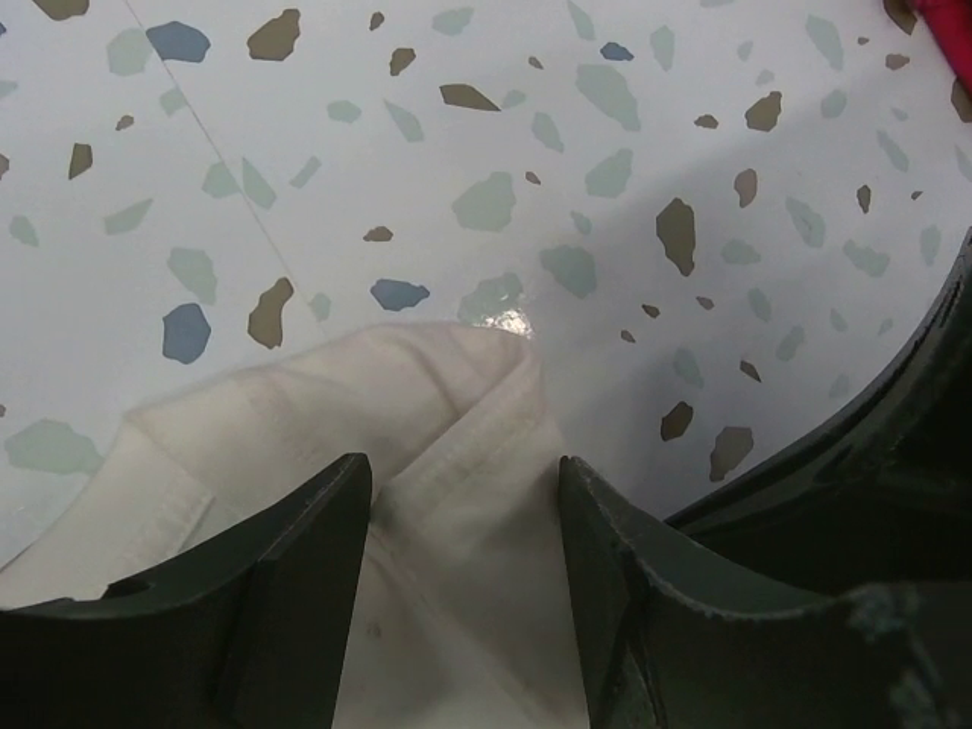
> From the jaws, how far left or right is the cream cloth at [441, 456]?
0.5 centimeters to the left
